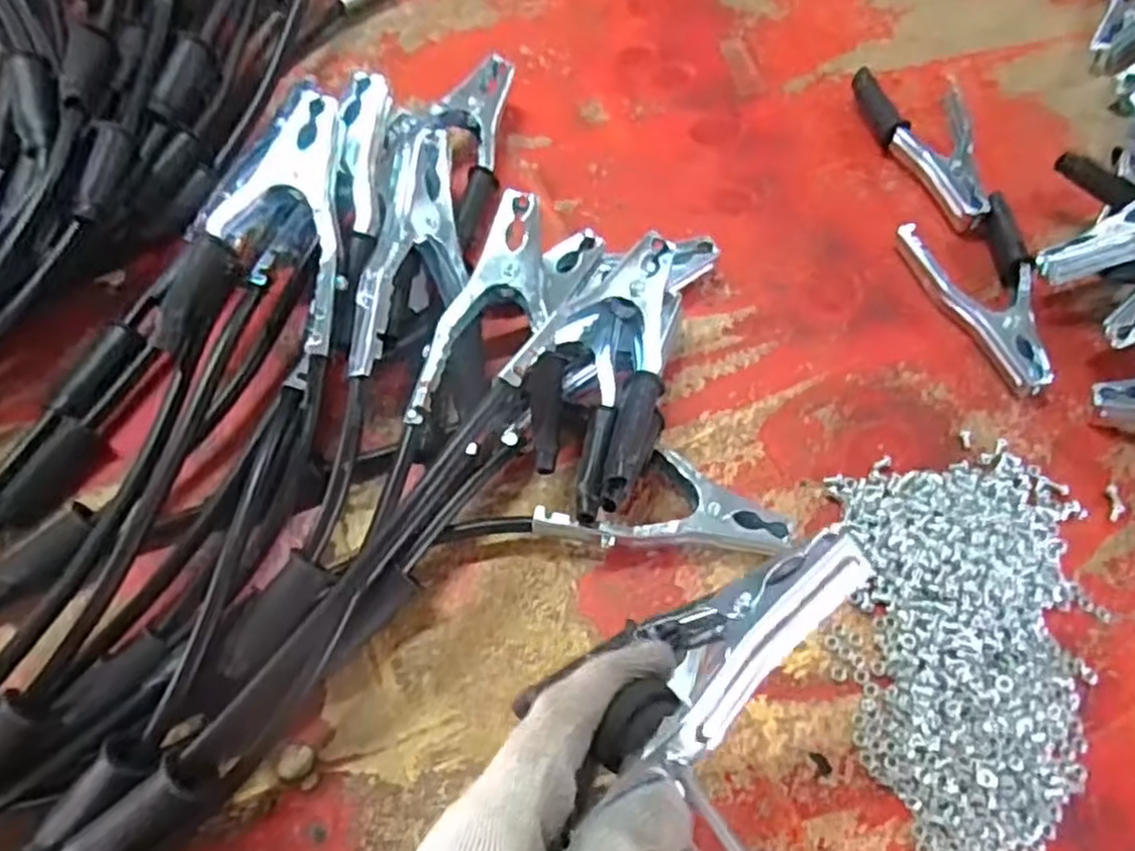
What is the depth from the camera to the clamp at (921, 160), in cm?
54.6
